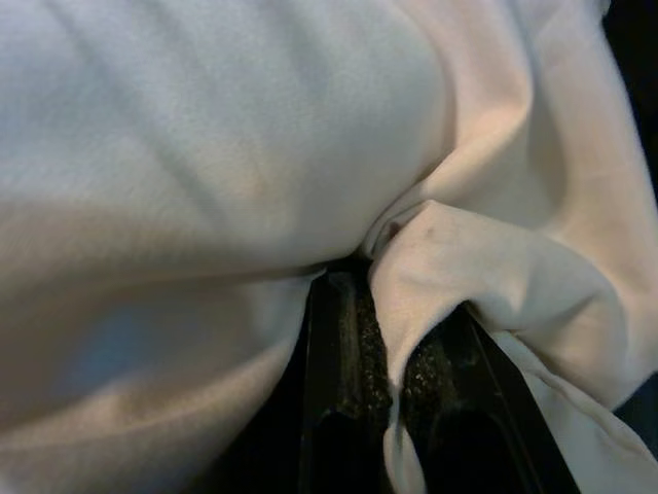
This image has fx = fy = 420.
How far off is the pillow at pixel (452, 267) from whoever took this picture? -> 7.2 centimeters
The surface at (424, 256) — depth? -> 7.2 centimeters
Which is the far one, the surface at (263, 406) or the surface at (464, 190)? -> the surface at (464, 190)
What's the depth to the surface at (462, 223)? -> 7.8 centimeters
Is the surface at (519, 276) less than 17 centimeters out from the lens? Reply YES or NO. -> YES
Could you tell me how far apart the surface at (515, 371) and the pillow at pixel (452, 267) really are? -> 1.9 centimeters
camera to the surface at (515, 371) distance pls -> 6.3 centimeters
